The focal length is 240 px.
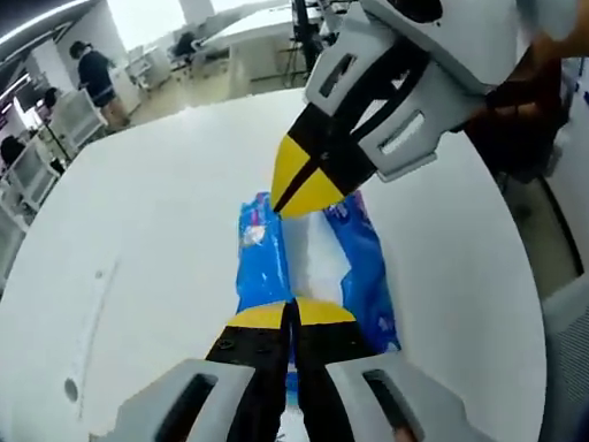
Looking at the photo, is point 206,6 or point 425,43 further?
point 206,6

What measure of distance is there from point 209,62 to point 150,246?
13.002 ft

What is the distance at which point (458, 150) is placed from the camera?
1.013 feet

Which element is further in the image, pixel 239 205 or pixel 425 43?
pixel 239 205

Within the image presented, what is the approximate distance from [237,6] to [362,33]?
4.714 meters

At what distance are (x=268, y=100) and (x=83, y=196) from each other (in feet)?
1.724

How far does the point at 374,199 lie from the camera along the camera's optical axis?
28.9 cm

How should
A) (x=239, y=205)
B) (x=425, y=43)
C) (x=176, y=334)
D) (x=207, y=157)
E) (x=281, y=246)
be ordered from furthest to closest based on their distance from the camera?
(x=207, y=157) > (x=239, y=205) > (x=176, y=334) > (x=281, y=246) > (x=425, y=43)

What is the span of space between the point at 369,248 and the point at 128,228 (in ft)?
1.242

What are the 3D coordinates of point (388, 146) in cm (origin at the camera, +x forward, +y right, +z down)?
(10.4, 4.4, -3.3)

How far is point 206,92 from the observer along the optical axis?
2.645 metres

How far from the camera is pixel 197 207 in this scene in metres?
0.338

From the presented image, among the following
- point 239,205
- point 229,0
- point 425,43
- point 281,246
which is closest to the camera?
point 425,43

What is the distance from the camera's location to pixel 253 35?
57.09 inches

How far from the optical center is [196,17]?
2.985 metres

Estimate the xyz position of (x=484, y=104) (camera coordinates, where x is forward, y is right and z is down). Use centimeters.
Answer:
(7.0, 8.2, -4.5)

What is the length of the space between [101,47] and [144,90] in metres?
1.971

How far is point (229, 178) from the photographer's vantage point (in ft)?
1.181

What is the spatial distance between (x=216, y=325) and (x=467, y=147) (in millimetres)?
429

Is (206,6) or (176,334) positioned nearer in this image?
(176,334)

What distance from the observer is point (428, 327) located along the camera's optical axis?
19.2 centimetres

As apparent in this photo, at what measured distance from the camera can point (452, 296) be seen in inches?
7.93

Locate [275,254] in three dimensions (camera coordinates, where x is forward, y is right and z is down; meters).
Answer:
(0.144, -0.011, 0.020)
